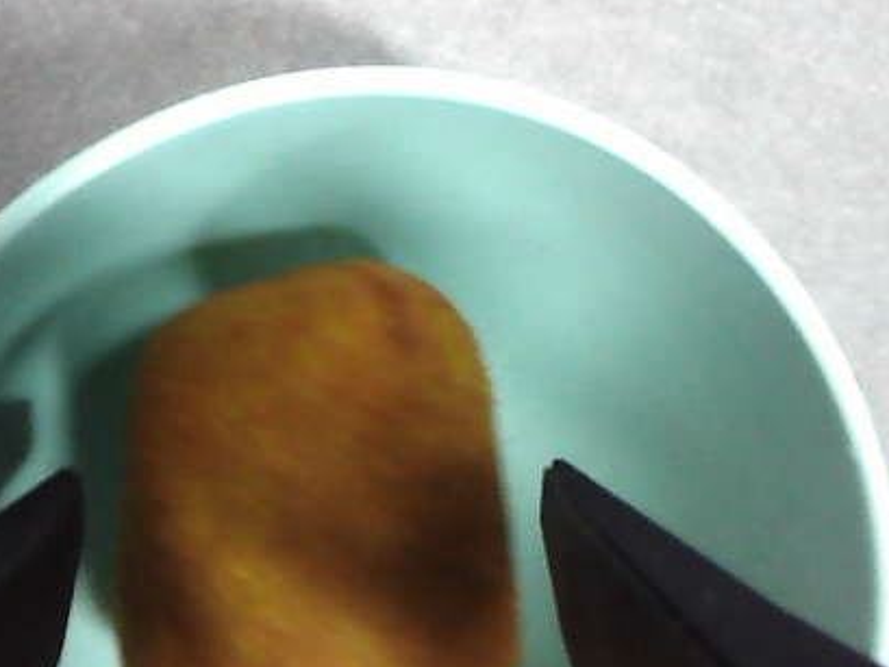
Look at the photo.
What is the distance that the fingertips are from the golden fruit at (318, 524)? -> Around 10 mm, I'd say.
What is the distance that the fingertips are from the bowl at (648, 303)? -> Around 50 mm, I'd say.
